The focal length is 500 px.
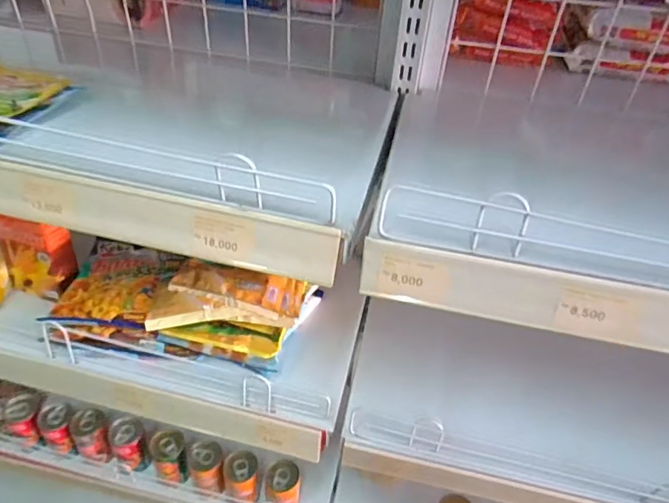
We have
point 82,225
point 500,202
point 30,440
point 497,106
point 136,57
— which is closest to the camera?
point 500,202

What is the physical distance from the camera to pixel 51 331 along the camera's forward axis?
578 mm

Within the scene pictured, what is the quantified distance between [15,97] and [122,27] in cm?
26.6

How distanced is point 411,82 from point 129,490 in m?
0.77

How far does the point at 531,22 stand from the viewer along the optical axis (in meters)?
0.60

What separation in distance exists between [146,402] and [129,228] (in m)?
0.27

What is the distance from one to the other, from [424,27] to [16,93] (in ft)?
1.34

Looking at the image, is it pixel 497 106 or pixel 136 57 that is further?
pixel 136 57

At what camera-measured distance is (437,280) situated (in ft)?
1.13

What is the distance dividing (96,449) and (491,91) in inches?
31.11

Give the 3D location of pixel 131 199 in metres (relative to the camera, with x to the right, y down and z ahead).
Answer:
(-0.154, -0.040, 0.377)

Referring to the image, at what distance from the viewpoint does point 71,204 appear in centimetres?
38.4

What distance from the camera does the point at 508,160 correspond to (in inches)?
28.11

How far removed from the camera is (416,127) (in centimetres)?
59.5

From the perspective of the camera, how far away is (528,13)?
589mm

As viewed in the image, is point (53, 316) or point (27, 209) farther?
point (53, 316)

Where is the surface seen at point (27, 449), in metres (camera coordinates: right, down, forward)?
(-0.513, 0.329, 0.828)

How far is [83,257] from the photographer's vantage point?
2.204 feet

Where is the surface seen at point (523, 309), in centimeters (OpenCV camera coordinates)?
(13.0, 4.0, 34.1)

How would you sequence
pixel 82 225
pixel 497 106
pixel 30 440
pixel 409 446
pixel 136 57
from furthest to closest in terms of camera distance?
1. pixel 30 440
2. pixel 136 57
3. pixel 497 106
4. pixel 409 446
5. pixel 82 225

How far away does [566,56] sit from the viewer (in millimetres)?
633

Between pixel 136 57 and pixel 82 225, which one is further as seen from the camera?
pixel 136 57

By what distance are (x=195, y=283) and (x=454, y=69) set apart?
0.43 m
